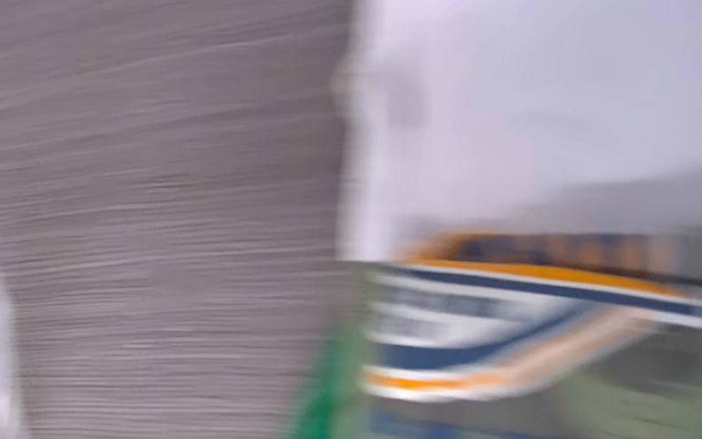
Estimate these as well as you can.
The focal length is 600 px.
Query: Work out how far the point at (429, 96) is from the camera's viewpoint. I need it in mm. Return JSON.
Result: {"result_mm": 251}
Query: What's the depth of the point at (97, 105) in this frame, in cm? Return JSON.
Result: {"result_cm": 29.6}
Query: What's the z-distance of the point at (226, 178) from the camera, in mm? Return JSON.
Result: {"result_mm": 282}
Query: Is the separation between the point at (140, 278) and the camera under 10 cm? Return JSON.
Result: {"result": false}
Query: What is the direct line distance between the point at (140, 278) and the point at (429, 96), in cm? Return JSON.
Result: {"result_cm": 14.4}
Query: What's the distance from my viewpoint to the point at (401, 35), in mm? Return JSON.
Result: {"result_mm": 256}
